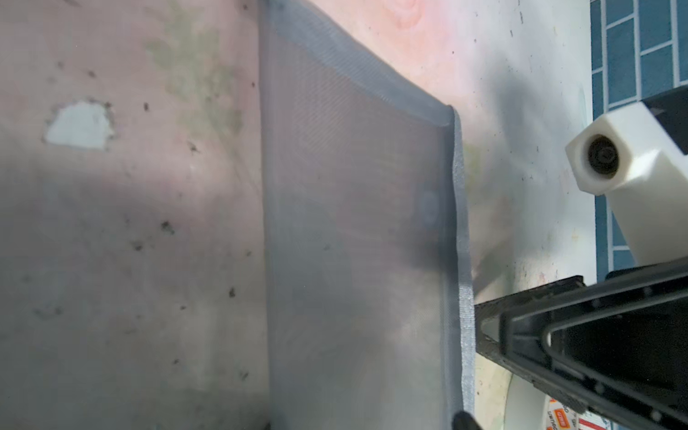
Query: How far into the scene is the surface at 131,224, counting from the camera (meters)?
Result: 0.078 meters.
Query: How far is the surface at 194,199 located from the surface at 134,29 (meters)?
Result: 0.040 meters.
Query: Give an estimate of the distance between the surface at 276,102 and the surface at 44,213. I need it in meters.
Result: 0.062 meters.
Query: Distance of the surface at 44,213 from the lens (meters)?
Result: 0.070 meters.
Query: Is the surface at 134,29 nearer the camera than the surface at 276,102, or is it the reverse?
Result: The surface at 134,29.
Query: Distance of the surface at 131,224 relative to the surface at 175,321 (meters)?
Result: 0.024 meters.
